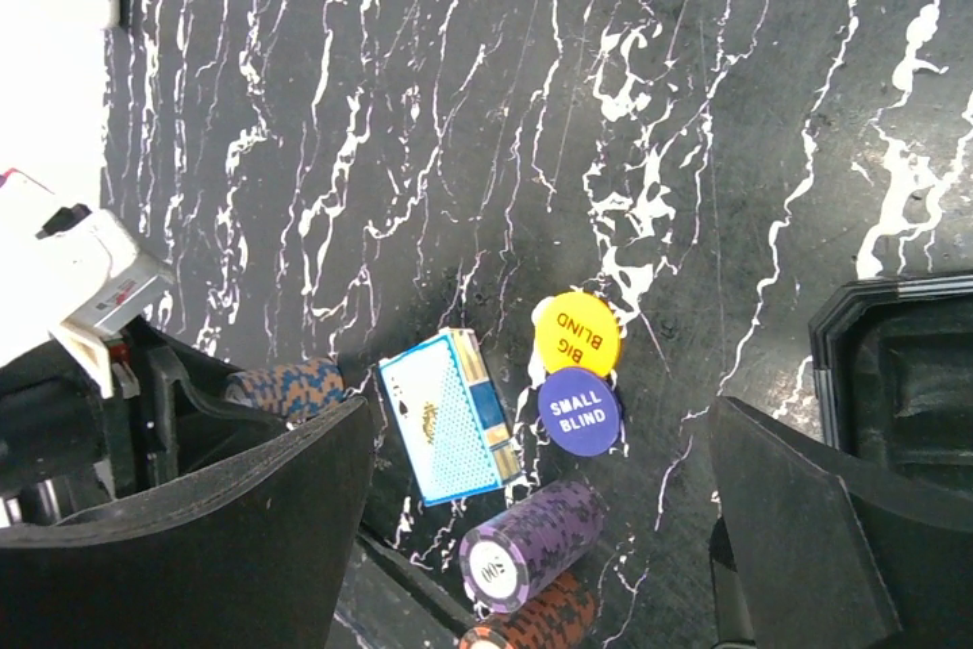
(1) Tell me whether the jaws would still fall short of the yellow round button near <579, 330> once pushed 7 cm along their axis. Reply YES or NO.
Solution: YES.
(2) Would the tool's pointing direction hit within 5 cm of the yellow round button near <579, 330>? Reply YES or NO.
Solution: NO.
